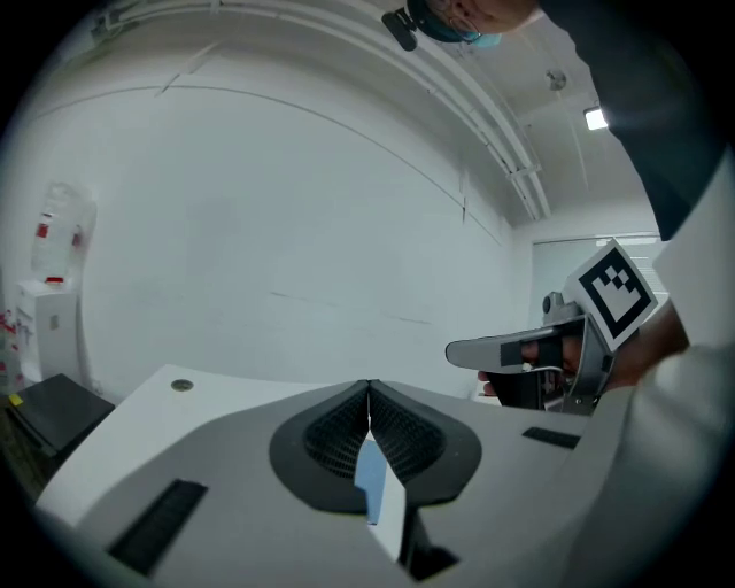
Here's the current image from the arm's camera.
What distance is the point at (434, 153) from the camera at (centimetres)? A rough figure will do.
I'd say 123 centimetres.

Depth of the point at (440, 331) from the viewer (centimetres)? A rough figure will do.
The camera is 124 centimetres from the point at (440, 331).

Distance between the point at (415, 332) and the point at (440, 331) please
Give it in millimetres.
~265 millimetres

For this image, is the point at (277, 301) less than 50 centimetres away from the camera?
nope

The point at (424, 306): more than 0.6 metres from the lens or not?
yep

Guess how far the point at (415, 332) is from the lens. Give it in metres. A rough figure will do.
About 1.12 metres from the camera.

